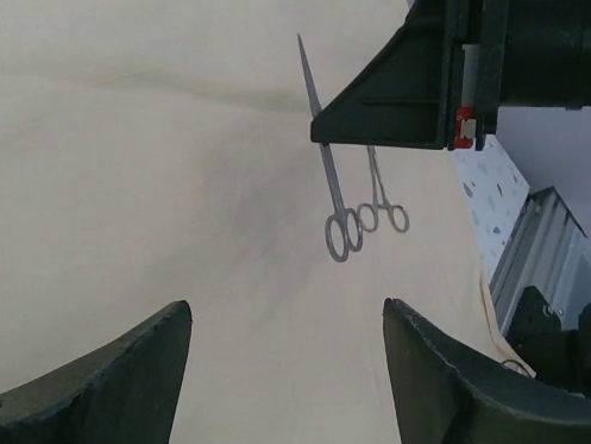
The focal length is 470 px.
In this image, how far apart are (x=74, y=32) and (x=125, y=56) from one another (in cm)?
3.5

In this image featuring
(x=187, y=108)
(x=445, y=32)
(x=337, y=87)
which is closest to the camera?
(x=445, y=32)

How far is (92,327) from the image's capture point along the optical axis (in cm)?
27.5

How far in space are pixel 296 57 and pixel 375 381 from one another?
11.95 inches

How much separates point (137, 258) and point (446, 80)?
214mm

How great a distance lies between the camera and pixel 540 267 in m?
0.586

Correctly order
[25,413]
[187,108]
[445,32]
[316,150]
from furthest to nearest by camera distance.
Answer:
[316,150]
[187,108]
[445,32]
[25,413]

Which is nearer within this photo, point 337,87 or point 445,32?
point 445,32

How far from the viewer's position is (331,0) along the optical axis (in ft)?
1.645

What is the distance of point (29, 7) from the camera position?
1.033 feet

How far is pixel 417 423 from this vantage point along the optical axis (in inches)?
4.06

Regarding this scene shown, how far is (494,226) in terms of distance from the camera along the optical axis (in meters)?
0.560

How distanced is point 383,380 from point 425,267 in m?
0.128

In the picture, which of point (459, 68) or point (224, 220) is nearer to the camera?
point (459, 68)

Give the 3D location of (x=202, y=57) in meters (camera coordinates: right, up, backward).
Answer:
(-0.075, 0.134, -0.383)

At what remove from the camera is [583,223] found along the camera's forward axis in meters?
0.685

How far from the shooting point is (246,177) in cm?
37.1

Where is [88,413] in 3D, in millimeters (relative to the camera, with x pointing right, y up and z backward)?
(-35, -32, -78)

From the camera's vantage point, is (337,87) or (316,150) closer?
(316,150)

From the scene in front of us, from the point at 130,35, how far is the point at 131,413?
32.5 cm

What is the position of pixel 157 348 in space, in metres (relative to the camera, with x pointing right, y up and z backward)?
(-0.034, -0.031, -0.114)

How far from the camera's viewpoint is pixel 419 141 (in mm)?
240

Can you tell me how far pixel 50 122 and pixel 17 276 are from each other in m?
0.101
